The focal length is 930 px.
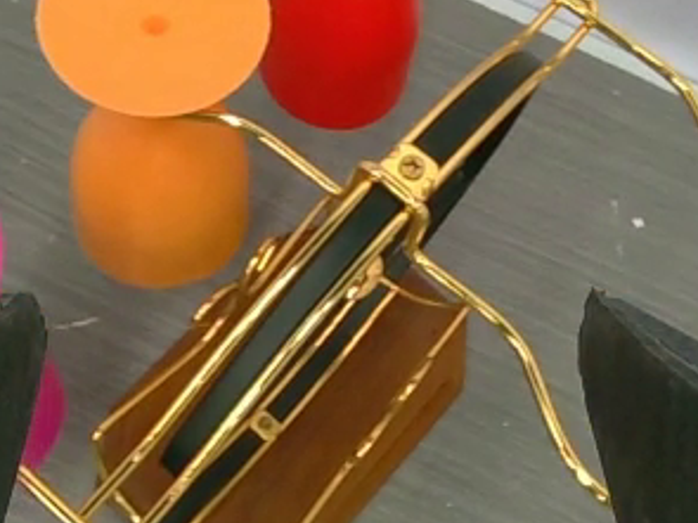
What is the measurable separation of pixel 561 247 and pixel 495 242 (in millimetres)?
43

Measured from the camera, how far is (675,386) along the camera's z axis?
11.2 centimetres

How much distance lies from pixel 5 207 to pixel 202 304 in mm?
135

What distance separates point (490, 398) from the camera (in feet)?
1.82

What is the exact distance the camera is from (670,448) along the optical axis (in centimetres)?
11.5

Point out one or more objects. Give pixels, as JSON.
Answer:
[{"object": "gold wire wine glass rack", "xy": [287, 443]}]

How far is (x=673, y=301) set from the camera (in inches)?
23.26

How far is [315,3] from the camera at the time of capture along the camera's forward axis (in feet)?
1.40

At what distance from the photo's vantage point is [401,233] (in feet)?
0.90

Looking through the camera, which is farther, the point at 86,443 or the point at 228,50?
the point at 86,443

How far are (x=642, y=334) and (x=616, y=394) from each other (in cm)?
1.3

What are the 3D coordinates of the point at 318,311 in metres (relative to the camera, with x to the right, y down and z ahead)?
(-0.009, 0.014, 0.266)

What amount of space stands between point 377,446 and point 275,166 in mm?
187

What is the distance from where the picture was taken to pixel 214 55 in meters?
0.30

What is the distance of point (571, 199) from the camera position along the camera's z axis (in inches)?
23.86

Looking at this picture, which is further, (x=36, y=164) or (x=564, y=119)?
(x=564, y=119)

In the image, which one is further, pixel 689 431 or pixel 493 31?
pixel 493 31

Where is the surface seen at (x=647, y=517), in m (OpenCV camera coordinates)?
(0.038, 0.033, 0.123)
